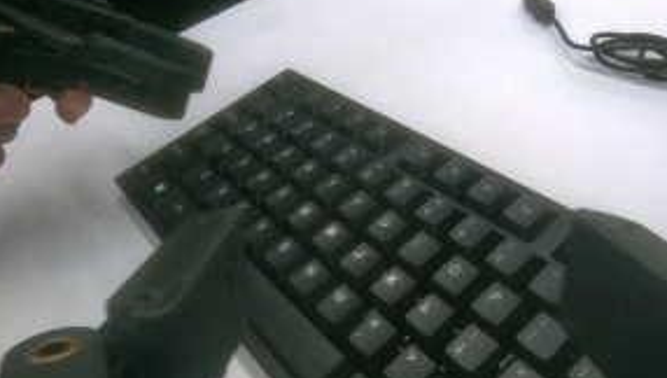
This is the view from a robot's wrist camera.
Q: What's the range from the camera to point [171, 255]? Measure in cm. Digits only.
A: 8.4
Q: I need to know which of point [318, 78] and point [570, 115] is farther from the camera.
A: point [318, 78]
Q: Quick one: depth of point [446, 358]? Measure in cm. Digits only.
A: 16.4
